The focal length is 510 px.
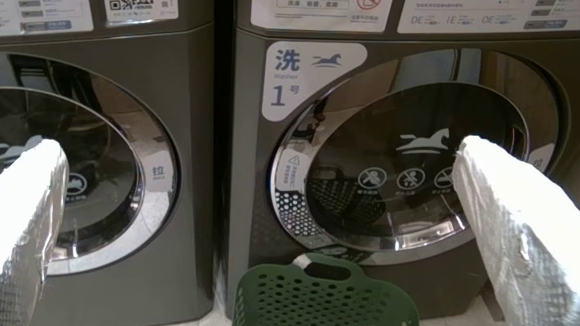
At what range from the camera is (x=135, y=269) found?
110.2 centimetres

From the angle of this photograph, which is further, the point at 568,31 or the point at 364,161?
the point at 364,161

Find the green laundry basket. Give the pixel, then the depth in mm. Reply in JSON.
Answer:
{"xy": [326, 298], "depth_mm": 1180}

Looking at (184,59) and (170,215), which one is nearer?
(184,59)

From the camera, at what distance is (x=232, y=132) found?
0.90m

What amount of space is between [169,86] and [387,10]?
34.0 cm

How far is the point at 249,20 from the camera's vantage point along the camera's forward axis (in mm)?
736

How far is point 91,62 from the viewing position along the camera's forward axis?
73.1 centimetres

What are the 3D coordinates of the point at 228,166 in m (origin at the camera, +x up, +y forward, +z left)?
(-0.005, 0.978, 0.122)

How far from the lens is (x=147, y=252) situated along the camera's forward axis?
107.1 centimetres

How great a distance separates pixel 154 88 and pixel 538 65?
0.60 metres

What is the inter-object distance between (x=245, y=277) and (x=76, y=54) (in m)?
0.61

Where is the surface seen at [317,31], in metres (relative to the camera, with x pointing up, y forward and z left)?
(0.187, 0.747, -0.034)

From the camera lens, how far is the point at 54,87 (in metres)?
0.75

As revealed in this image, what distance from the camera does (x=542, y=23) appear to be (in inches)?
31.40

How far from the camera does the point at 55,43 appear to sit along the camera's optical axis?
693mm

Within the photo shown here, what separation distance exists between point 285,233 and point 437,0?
0.54m

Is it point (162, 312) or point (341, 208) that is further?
point (162, 312)
